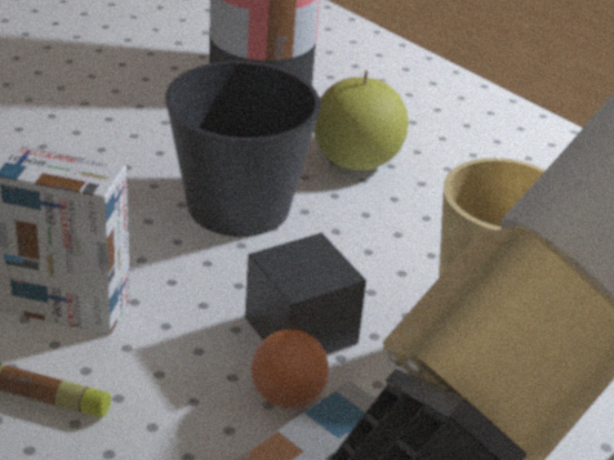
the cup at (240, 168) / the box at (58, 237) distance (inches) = 5
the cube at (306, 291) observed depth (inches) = 25
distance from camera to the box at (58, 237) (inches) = 25
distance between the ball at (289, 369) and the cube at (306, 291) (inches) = 2
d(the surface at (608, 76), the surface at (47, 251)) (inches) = 86
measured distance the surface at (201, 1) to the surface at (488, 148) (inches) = 11
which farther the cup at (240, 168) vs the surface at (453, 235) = cup at (240, 168)
